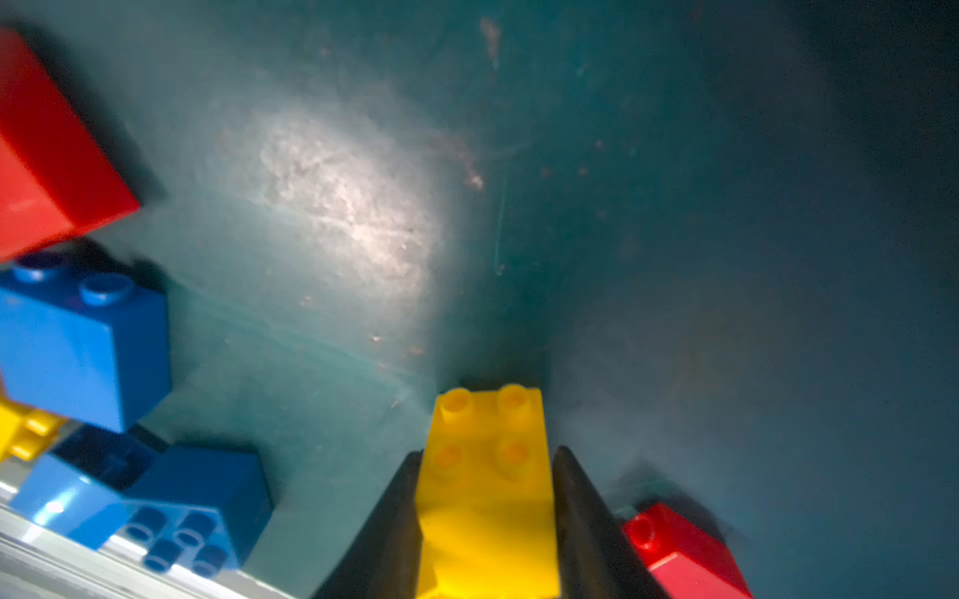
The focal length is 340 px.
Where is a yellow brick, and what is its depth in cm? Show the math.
Position in the image: (484, 487)
Opposite edges: (416, 493), (552, 491)
Span in pixels = sqrt((552 - 416)^2 + (493 - 491)^2) = 136 px
Actual span ≈ 3.0 cm
Distance from the camera = focal length * actual span / span in pixels = 340 * 3.0 / 136 = 7.5 cm
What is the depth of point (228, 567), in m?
0.117
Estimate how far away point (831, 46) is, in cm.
6.6
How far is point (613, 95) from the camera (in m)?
0.071
